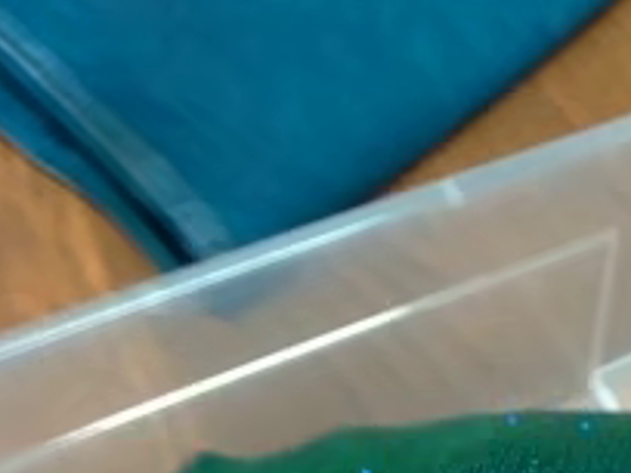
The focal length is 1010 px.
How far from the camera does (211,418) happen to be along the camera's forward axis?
29.3 cm

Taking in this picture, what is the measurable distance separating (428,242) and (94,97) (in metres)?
0.19

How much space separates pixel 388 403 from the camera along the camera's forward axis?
0.32 m

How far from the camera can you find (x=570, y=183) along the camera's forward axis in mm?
284

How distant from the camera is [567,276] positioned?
31.7cm

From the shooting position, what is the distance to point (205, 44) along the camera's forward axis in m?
0.42

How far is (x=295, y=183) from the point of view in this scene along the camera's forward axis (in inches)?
15.70

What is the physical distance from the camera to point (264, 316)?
275 mm

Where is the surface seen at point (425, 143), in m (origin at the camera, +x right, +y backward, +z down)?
(0.049, -0.439, -0.040)

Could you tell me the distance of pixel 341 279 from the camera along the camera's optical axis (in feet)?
0.91

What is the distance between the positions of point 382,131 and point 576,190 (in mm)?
145

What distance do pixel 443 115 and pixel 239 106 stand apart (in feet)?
0.30

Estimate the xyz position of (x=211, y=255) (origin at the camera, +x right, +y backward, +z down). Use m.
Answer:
(-0.036, -0.378, 0.008)

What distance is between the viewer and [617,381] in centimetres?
37.5

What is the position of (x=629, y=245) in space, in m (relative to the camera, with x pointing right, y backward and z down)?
(0.103, -0.319, 0.003)
